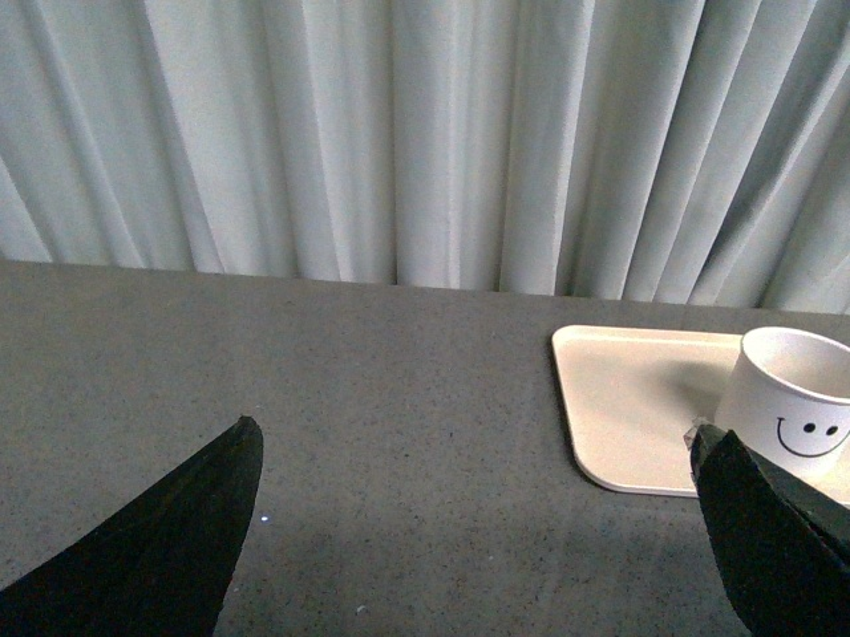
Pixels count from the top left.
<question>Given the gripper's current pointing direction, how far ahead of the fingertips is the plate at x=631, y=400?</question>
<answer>About 31.1 centimetres.</answer>
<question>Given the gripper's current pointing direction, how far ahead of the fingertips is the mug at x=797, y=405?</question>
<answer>About 20.4 centimetres.</answer>
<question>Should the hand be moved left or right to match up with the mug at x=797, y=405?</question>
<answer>Right, as far as I can tell.</answer>
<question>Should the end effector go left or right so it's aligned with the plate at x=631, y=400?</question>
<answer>Easy: right.</answer>
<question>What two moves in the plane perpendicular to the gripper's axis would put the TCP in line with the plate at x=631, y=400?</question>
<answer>Go 18.3 centimetres right and 23.4 centimetres down.</answer>
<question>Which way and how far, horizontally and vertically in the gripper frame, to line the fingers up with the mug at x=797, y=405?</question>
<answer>The gripper should go 24.5 centimetres right and 15.6 centimetres down.</answer>
